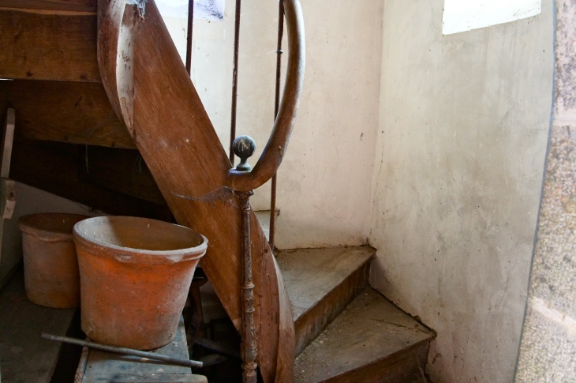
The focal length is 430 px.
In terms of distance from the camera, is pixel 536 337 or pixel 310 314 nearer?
pixel 536 337

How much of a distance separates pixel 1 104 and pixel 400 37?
2.03m

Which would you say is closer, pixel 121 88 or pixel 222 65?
pixel 121 88

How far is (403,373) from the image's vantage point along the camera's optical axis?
87.4 inches

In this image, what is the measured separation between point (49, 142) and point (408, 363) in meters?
2.01

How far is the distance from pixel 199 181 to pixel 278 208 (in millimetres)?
1162

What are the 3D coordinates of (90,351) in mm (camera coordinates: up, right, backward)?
(-479, -594, -1304)

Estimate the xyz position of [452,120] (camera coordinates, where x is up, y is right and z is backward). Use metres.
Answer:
(0.35, 0.80, -2.12)

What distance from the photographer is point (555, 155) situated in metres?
0.79

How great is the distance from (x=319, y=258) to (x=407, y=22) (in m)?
1.46

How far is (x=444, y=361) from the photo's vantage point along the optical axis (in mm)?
2189

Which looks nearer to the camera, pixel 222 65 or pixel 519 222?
pixel 519 222

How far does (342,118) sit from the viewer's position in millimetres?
2701

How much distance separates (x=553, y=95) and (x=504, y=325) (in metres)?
1.35

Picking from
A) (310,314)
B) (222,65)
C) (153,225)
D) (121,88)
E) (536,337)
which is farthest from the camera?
(222,65)

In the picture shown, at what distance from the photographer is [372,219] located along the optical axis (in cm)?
282

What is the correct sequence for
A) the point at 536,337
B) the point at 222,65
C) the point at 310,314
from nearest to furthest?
the point at 536,337, the point at 310,314, the point at 222,65

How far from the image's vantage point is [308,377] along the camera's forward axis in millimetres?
1838

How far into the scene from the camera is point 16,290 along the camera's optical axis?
1640mm

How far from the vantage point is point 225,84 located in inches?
96.7

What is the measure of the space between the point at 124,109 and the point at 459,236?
1.59m

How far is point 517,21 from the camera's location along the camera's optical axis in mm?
1776

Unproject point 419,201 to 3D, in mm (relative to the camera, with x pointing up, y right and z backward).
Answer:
(-56, 715, -2361)
